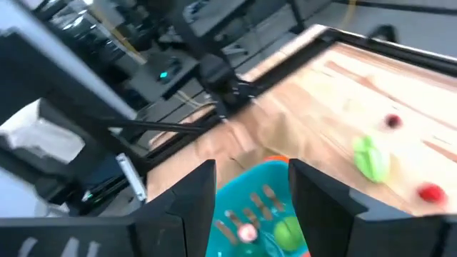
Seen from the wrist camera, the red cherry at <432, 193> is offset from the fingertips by 25.4 cm right.
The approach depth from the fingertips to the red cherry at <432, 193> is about 15.9 cm.
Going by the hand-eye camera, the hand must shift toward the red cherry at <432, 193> down.
